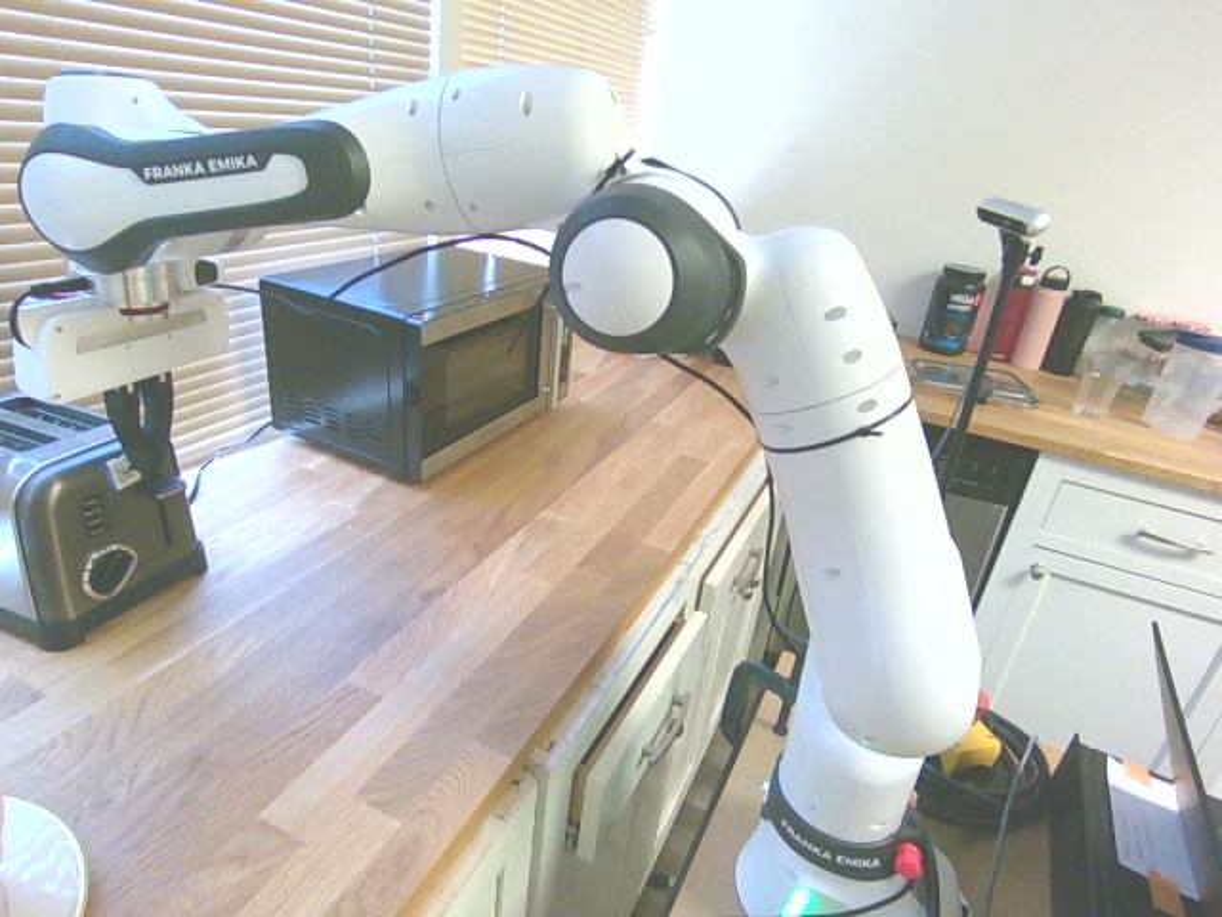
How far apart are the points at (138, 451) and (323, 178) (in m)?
0.402
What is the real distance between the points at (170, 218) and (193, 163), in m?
0.042
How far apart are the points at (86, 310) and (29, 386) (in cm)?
7.6
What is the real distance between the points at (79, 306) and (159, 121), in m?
0.166
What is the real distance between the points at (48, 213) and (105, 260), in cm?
4.2
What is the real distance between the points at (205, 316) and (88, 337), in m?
0.123
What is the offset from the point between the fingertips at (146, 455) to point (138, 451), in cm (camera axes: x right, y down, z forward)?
0.8, -0.4, -2.5
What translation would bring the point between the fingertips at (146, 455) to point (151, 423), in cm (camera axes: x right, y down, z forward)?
1.0, -3.2, -0.7
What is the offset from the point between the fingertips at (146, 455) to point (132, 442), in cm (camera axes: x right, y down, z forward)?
0.7, -1.3, -3.1
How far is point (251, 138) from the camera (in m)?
0.474
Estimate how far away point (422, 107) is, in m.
0.484
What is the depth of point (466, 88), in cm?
48.4
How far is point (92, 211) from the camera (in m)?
0.497
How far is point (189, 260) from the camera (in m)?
0.685
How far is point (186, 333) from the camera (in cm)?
72.6
